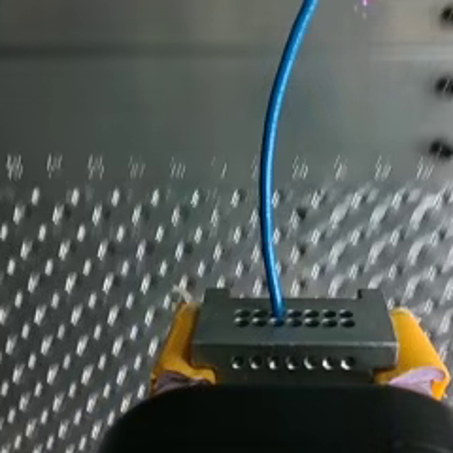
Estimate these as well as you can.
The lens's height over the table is 266 mm.
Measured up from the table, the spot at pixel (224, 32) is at 0 mm.
